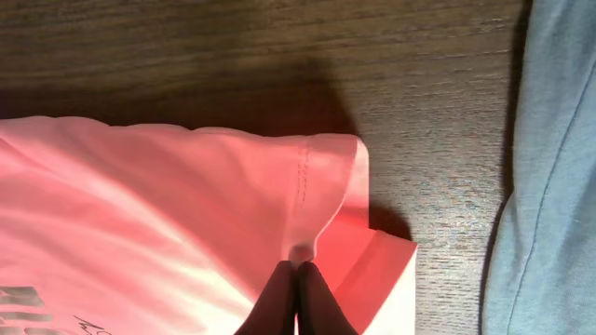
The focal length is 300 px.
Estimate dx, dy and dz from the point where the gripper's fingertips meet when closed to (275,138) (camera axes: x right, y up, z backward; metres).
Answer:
(-0.008, 0.047, -0.034)

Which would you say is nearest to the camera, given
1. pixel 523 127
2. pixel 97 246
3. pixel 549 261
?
pixel 523 127

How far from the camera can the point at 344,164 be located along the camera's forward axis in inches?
4.83

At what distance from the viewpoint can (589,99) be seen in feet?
0.331

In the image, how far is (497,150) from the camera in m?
0.121

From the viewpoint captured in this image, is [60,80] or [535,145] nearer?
[535,145]

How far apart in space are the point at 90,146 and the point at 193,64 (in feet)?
0.212

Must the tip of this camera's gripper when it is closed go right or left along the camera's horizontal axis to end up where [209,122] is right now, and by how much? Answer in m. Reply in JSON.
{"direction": "left", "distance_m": 0.038}

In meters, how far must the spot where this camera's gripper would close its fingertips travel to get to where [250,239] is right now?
0.054

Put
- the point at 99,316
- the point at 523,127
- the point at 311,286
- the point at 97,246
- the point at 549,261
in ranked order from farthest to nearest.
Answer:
the point at 99,316 → the point at 97,246 → the point at 549,261 → the point at 523,127 → the point at 311,286

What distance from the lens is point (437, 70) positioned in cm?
11.2

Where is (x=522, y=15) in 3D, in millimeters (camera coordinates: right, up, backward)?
(76, 50, -100)

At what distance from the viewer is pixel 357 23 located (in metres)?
0.108

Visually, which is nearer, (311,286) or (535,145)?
(311,286)

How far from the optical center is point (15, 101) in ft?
0.477

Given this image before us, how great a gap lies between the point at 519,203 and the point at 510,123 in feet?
0.112

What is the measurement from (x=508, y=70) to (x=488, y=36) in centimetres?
1.5

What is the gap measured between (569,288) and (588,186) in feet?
0.179

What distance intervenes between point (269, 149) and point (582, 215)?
5.07 inches

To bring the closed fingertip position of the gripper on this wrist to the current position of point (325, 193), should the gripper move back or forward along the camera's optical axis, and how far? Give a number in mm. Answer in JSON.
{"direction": "forward", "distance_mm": 30}

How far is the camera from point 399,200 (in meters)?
0.138

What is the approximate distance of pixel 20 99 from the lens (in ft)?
0.473

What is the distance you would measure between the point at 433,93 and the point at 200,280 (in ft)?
0.486

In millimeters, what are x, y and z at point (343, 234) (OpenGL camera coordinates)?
(23, -32, -144)

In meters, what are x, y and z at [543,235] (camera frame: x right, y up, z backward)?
(0.106, -0.030, -0.128)

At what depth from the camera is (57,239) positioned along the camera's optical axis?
173 millimetres

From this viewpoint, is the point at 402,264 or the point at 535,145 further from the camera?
the point at 402,264
